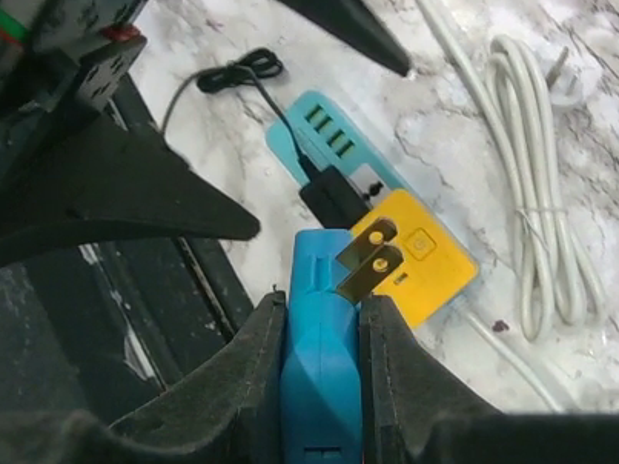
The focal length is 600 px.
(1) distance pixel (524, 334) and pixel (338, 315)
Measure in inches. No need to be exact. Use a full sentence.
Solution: The distance of pixel (524, 334) from pixel (338, 315) is about 10 in.
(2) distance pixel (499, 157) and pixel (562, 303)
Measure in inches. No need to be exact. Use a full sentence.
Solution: The distance of pixel (499, 157) from pixel (562, 303) is about 4 in.
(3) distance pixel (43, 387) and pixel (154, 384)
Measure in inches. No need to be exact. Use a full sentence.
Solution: The distance of pixel (43, 387) from pixel (154, 384) is about 4 in.
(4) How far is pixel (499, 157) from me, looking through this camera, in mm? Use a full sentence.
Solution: The estimated depth of pixel (499, 157) from the camera is 371 mm.
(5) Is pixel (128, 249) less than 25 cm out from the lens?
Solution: No
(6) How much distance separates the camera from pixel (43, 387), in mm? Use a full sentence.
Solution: Looking through the camera, pixel (43, 387) is about 487 mm away.
